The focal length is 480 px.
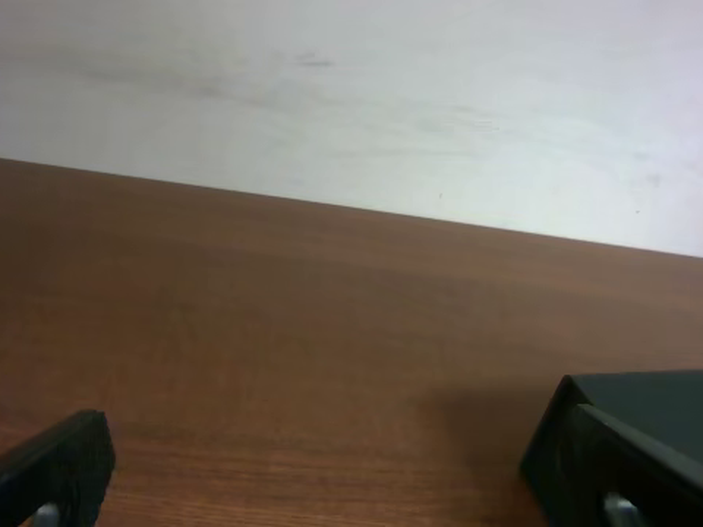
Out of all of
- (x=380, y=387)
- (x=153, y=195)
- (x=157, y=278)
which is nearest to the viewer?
(x=380, y=387)

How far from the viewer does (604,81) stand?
0.561 m

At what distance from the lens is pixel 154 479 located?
0.846 feet

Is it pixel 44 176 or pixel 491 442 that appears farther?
pixel 44 176

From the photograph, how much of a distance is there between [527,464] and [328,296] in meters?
0.217

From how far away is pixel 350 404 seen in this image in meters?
0.330

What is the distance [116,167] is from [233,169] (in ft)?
0.503

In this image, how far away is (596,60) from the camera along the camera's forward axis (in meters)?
0.550

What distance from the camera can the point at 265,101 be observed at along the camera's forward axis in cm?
57.1

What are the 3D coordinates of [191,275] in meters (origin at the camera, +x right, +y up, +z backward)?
(-0.148, -0.012, -0.434)

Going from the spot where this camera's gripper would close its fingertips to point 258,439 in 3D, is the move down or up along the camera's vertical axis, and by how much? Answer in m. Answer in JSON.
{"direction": "down", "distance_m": 0.075}

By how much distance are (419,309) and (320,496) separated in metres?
0.217

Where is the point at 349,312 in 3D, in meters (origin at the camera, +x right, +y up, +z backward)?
(-0.002, -0.044, -0.424)

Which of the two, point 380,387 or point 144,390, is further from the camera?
point 380,387

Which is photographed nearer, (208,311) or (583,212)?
(208,311)

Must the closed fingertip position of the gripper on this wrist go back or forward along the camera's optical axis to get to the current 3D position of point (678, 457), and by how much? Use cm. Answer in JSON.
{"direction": "back", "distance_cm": 2.4}

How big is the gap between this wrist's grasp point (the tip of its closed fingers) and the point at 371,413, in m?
0.242

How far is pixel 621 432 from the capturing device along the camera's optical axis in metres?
0.079

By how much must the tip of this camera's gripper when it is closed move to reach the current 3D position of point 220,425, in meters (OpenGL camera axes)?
(-0.080, -0.068, -0.202)

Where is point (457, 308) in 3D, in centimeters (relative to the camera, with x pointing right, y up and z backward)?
(10.2, -4.3, -46.0)

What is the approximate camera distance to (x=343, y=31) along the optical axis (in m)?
0.534

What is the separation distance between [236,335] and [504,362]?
221 millimetres

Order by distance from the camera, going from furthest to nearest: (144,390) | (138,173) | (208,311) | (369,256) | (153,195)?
1. (138,173)
2. (153,195)
3. (369,256)
4. (208,311)
5. (144,390)

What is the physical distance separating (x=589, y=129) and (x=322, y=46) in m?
0.339

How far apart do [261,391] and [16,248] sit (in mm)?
283

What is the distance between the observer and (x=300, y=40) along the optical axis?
21.20 inches

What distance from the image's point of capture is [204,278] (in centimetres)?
43.3
